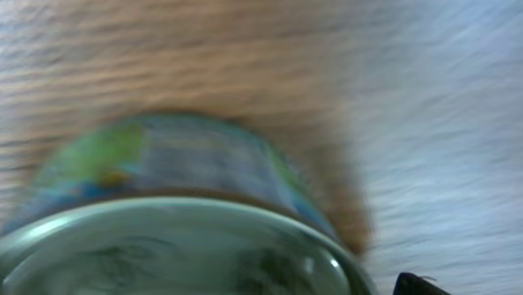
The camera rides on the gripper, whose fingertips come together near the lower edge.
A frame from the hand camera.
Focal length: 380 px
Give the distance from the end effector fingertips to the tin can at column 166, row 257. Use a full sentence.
The straight-line distance between the gripper tips and the tin can at column 166, row 257 is 25 mm.
